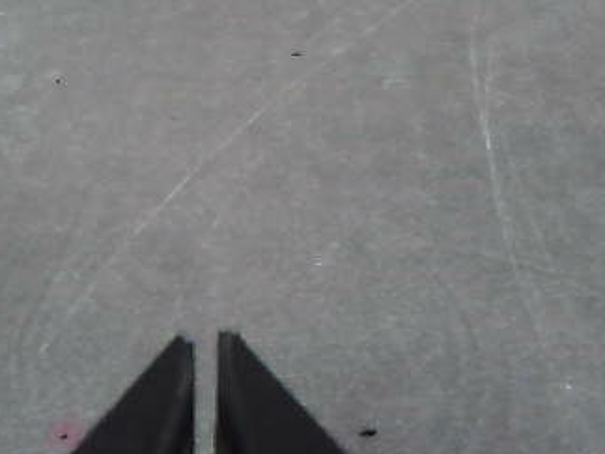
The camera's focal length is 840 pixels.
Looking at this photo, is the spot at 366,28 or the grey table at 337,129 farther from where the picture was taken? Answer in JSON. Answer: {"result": "spot at 366,28"}
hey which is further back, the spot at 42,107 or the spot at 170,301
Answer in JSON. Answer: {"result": "spot at 42,107"}
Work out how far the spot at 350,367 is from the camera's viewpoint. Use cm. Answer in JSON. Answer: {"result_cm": 27.8}
